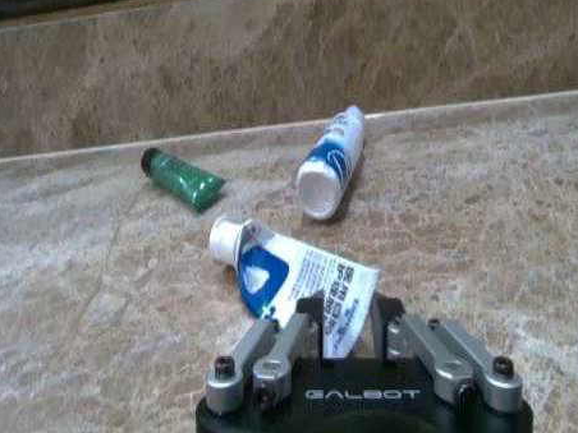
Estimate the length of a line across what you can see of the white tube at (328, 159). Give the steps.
True size ≈ 4.0 cm
Edge pixels: (311, 151), (353, 170)
Apparent size = √((353 − 311)² + (170 − 151)²) = 46 px
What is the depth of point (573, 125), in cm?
42.0
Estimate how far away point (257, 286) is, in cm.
27.2
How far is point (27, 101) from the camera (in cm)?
53.1
